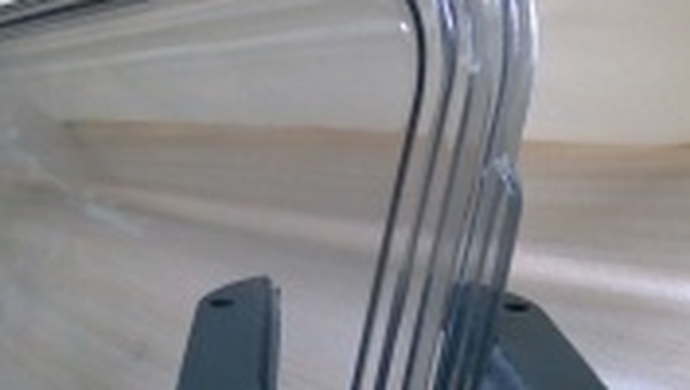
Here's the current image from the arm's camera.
Determine whether pixel column 676, row 208 or pixel column 157, row 325 is closer to the camera.
Answer: pixel column 676, row 208
Determine whether pixel column 189, row 161 or pixel column 598, row 282 is closer to the camera.
Answer: pixel column 598, row 282
Determine whether pixel column 680, row 48 or pixel column 516, row 271 is closer to the camera.
Answer: pixel column 680, row 48
Checking: how far is pixel column 516, row 271 from pixel column 157, row 325? (in cm) Number only.
Answer: 10.3
If I'm looking through this camera, how far away is pixel column 559, row 282? (in cm) Number only.
Answer: 16.0
Can you estimate how far pixel column 676, row 208 is from pixel column 189, row 161? (in cm) Number only.
Answer: 14.4
Can you estimate how far pixel column 680, row 48 is from pixel column 598, row 282? (in cm) Number only.
Answer: 4.2
